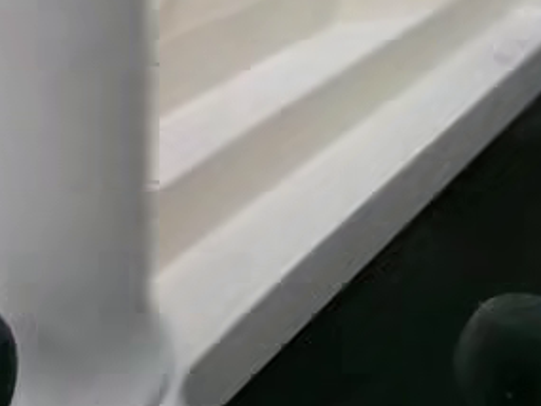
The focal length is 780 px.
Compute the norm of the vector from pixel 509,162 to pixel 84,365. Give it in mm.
That's roughly 229 mm.
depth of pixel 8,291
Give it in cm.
It's about 11.1 cm away.
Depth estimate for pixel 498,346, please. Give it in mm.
Looks like 95 mm.
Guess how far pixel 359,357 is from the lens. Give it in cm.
Somewhere near 21.0 cm.
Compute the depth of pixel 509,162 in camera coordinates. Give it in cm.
31.3 cm.
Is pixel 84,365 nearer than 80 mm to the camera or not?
no
